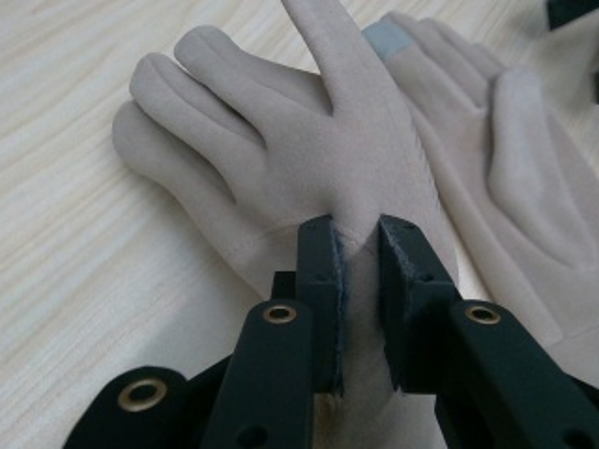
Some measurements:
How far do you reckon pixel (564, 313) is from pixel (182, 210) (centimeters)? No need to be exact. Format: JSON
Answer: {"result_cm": 17}
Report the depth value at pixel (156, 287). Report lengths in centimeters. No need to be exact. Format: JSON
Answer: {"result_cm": 16}
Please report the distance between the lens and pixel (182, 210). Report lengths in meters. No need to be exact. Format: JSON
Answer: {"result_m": 0.18}
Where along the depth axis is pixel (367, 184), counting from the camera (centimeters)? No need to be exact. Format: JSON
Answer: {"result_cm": 11}
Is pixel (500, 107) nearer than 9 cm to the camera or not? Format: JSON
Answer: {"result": false}
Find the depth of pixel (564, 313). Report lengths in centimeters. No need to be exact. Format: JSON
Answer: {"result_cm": 16}
